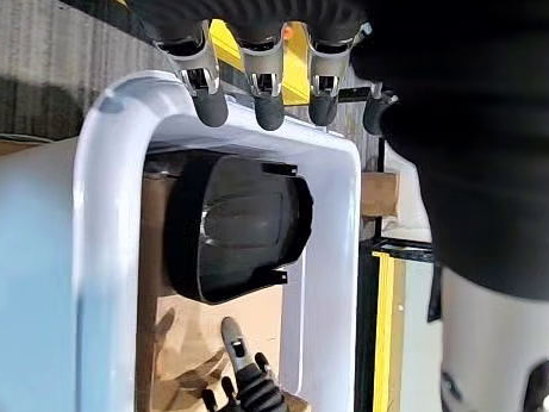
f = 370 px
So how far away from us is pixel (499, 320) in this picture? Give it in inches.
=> ~2.5 inches
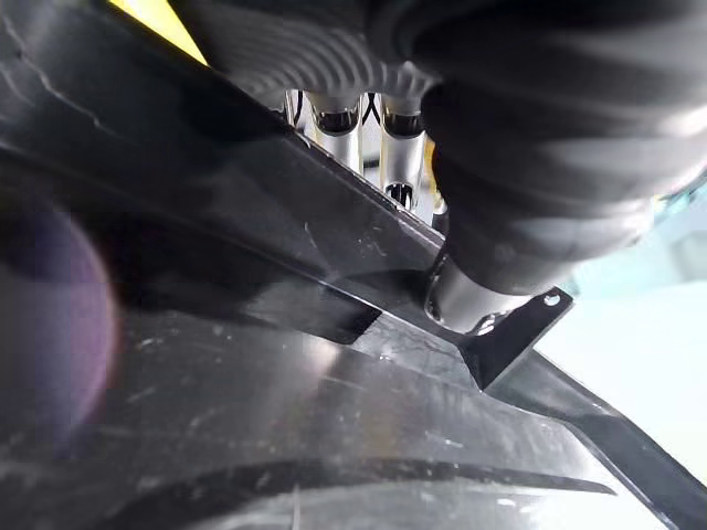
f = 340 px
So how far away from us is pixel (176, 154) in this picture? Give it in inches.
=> ~3.6 inches
